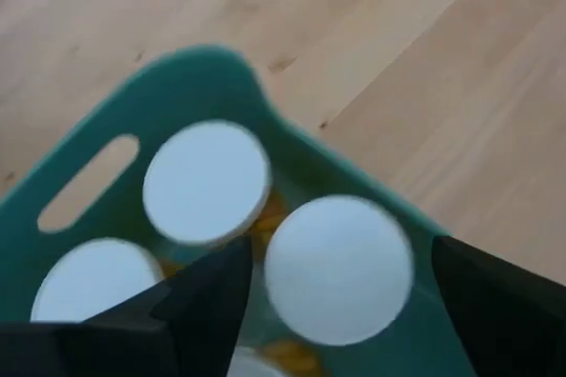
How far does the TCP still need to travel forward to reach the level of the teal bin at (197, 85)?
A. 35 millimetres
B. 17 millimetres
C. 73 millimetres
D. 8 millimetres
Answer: A
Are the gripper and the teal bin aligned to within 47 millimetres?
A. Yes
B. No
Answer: B
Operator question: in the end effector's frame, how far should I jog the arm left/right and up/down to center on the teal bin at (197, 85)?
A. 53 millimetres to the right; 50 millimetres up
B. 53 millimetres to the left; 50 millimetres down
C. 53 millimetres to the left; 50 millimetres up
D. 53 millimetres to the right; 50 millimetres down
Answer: C
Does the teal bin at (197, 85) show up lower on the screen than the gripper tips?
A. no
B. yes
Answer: A
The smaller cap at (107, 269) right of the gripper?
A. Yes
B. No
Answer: B
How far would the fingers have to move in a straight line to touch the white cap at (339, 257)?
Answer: 10 millimetres
